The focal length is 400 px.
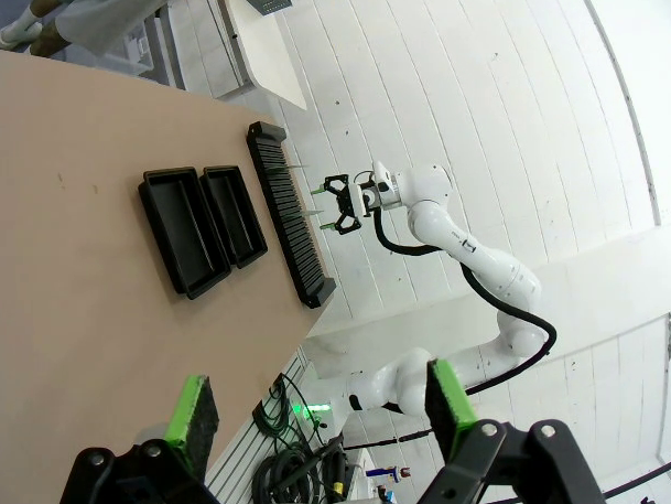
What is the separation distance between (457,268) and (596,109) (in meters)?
1.22

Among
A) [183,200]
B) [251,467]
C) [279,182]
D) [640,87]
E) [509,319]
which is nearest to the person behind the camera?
[183,200]

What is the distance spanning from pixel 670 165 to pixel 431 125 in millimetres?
1482

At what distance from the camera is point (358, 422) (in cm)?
232.1

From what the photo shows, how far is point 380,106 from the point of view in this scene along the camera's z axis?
6.710 feet

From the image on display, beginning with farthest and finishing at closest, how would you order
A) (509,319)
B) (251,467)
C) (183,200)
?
(509,319)
(251,467)
(183,200)

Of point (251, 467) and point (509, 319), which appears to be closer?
point (251, 467)

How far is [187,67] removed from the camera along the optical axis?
86.83 inches

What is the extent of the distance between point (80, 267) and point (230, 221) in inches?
15.19

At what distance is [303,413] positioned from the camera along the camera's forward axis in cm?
106.5

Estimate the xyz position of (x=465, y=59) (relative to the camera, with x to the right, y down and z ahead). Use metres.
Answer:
(0.705, -1.042, 1.910)

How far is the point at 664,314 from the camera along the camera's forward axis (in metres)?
1.81

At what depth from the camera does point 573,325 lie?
192.8cm

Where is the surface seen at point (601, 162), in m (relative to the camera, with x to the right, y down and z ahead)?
(1.462, -0.490, 1.819)

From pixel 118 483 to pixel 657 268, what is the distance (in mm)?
2527

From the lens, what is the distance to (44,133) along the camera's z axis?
36.4 centimetres

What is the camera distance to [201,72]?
2195mm

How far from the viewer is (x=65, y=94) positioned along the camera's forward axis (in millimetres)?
403

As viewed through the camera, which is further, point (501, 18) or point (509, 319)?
point (501, 18)

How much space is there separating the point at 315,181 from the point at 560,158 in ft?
4.46

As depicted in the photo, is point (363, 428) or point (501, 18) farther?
point (363, 428)

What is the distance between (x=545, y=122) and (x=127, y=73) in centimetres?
222.4

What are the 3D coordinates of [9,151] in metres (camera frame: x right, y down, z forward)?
(-0.346, -0.107, 0.312)
